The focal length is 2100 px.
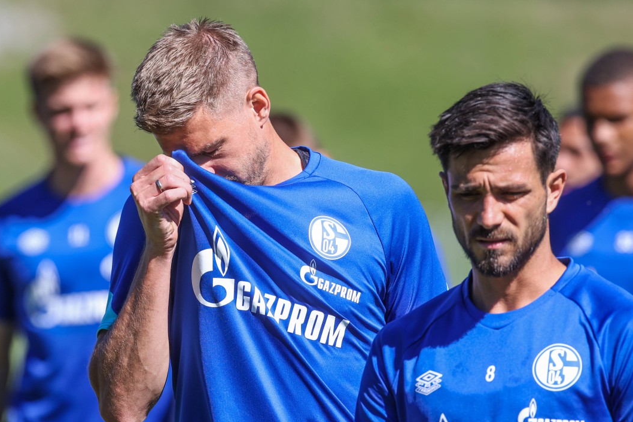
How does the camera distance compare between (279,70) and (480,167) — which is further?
(279,70)

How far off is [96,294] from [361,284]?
479 centimetres

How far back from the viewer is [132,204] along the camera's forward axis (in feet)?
22.6

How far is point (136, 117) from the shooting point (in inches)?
258

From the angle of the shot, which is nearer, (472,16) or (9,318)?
(9,318)

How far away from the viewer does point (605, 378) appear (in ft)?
18.9

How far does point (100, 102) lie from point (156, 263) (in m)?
5.38

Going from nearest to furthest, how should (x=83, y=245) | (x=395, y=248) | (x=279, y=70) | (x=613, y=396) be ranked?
(x=613, y=396), (x=395, y=248), (x=83, y=245), (x=279, y=70)

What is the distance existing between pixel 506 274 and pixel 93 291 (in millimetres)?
5486

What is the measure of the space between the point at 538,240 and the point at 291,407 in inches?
38.4

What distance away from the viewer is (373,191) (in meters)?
6.89

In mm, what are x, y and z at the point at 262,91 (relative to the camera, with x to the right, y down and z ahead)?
(-171, -383, 6727)

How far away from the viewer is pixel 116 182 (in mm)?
11788

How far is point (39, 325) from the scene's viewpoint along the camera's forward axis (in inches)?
444

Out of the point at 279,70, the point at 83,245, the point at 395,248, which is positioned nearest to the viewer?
the point at 395,248

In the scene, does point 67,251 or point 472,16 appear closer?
point 67,251

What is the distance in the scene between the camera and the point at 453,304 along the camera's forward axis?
6.37m

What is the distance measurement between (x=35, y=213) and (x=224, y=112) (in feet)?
17.7

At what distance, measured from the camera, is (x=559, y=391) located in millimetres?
5818

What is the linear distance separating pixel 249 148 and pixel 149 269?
535 millimetres

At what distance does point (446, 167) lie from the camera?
6.36 m

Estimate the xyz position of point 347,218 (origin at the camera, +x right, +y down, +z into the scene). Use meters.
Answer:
(0.10, 0.03, 6.76)

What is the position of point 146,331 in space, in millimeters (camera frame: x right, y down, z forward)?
(-520, 370, 6430)
